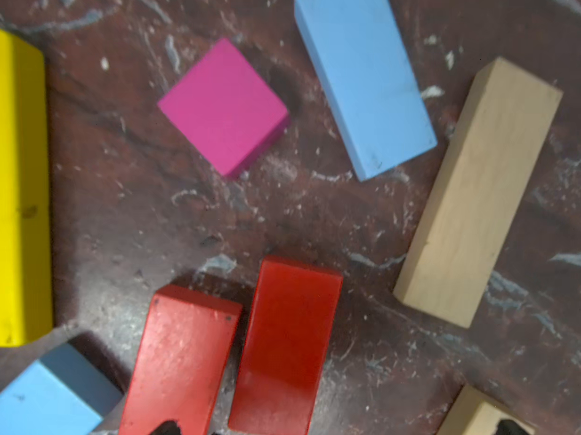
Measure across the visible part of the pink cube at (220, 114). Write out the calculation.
Actual size ≈ 3.0 cm
Opposite edges: (191, 143), (261, 77)
Size in the image = √((261 - 191)² + (143 - 77)²) = 96 px
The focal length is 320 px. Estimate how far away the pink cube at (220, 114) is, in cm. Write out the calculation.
Distance = focal length × actual size / size in the image = 320 × 3.0 / 96 = 10.0 cm
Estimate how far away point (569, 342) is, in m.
0.148
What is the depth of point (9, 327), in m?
0.103
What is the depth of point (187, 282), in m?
0.123
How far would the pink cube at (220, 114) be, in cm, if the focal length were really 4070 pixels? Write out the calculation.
Distance = focal length × actual size / size in the image = 4070 × 3.0 / 96 = 127.2 cm
